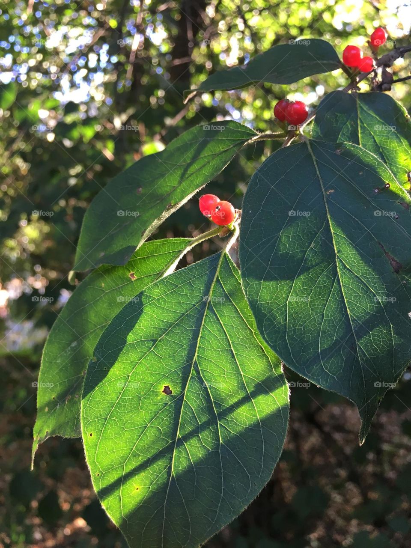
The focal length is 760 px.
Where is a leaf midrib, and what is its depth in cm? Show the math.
Pixel: (339, 273)
Opposite edges: (308, 142), (367, 416)
Apparent size = √((367 - 308)² + (416 - 142)²) = 280 px
True size ≈ 6.1 cm
Depth = focal length · true size / apparent size = 760 · 6.1 / 280 = 16.6 cm
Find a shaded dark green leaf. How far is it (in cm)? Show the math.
Pixel: (154, 192)
Opposite edges: (74, 267), (236, 123)
Apparent size = √((236 - 74)² + (267 - 123)²) = 217 px
True size ≈ 5.5 cm
Depth = focal length · true size / apparent size = 760 · 5.5 / 217 = 19.3 cm
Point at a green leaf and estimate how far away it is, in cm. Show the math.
Pixel: (89, 332)
Opposite edges: (33, 453), (153, 241)
Apparent size = √((153 - 33)² + (453 - 241)²) = 244 px
True size ≈ 6.2 cm
Depth = focal length · true size / apparent size = 760 · 6.2 / 244 = 19.3 cm
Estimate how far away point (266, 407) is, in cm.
16.5
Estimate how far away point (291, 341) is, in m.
0.15
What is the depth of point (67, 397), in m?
0.19
